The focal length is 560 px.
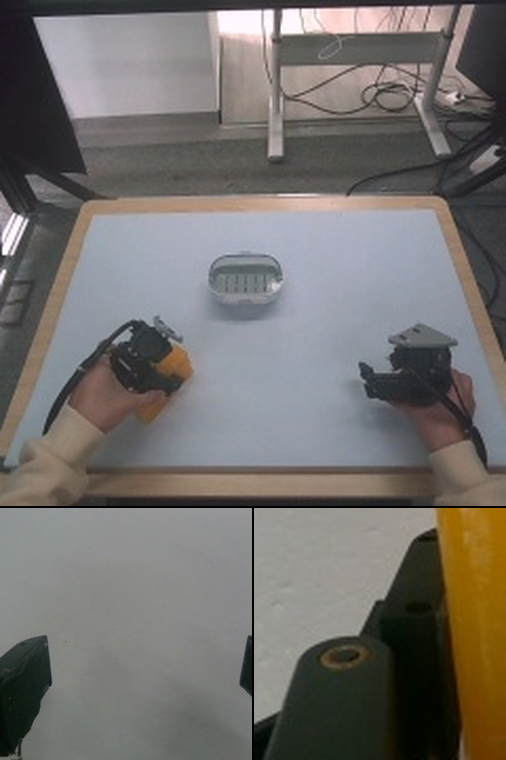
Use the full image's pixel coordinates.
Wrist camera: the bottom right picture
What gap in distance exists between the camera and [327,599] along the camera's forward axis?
13.5 cm

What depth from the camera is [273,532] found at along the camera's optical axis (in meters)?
0.138

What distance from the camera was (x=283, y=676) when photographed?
13.8 centimetres

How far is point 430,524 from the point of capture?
0.423 ft

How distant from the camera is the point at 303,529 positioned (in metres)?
0.136

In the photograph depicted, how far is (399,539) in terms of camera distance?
131 millimetres

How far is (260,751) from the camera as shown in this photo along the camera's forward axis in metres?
0.080

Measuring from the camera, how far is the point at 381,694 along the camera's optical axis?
2.86 inches

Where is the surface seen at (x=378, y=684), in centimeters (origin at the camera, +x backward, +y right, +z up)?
(-7.5, 0.0, -0.6)

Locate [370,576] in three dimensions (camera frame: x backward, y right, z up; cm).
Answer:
(-13.3, -0.2, 1.3)

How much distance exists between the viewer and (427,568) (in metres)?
0.099
